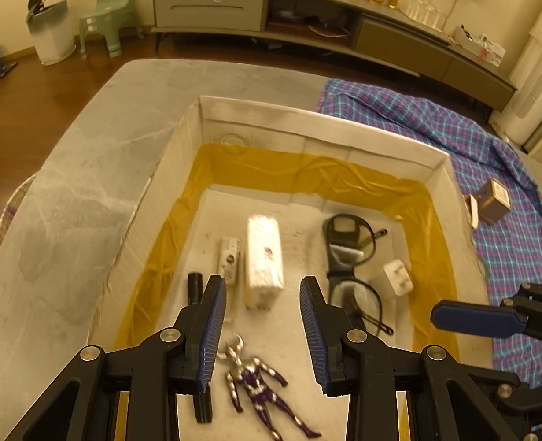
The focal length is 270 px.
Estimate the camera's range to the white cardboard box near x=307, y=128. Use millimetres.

200mm.

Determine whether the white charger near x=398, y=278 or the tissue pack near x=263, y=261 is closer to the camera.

The tissue pack.

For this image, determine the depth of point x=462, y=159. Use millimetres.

386mm.

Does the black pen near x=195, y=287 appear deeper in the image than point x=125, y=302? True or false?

True.

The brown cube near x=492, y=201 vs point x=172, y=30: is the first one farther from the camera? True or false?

False.

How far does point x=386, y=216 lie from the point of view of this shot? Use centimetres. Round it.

28cm.

